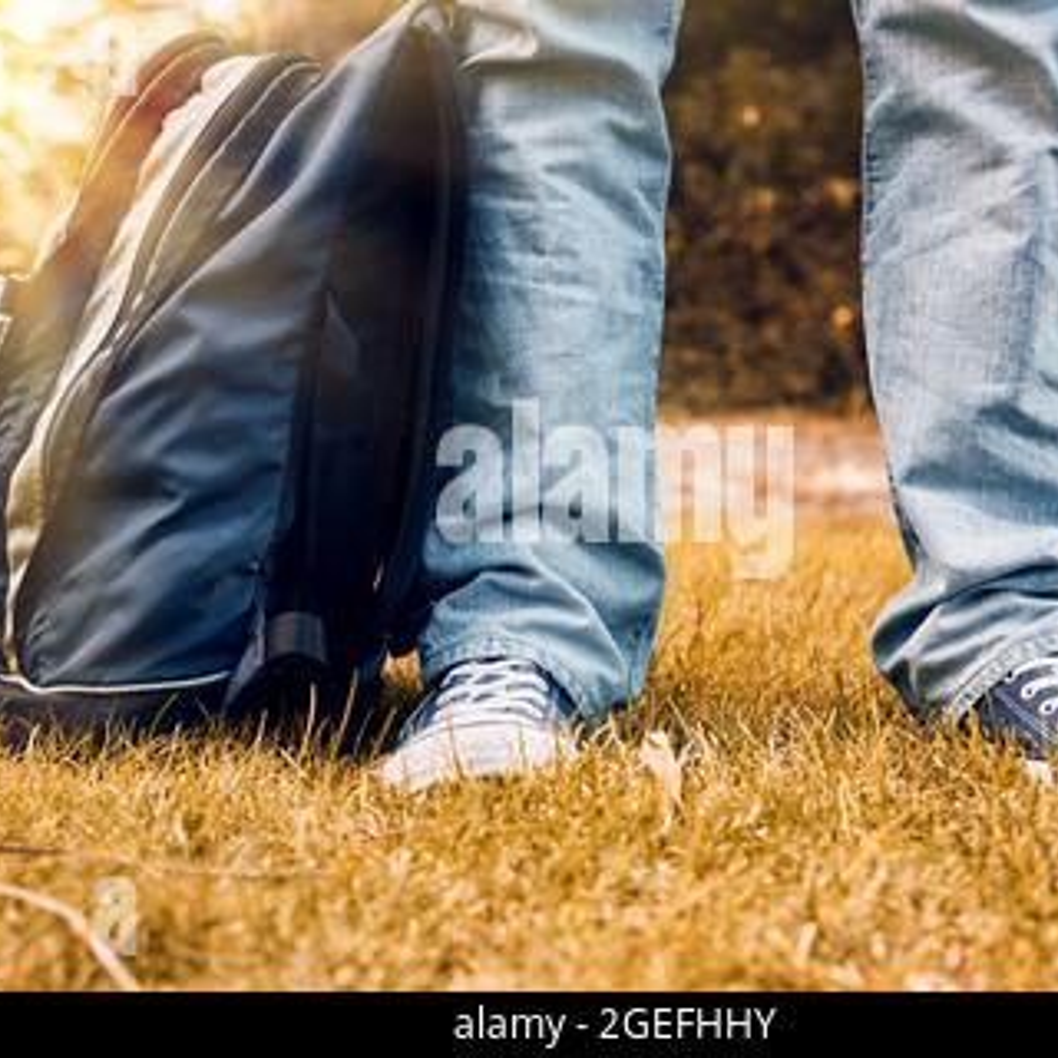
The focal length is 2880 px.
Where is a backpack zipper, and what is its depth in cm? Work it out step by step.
Location: (137, 289)
Opposite edges: (4, 652), (262, 57)
Size in the image = √((262 - 4)² + (652 - 57)²) = 649 px
Physical size ≈ 48.6 cm
Depth = focal length · physical size / size in the image = 2880 · 48.6 / 649 = 215.7 cm
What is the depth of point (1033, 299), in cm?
217.8
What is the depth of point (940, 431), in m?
2.184
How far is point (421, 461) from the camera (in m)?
2.153
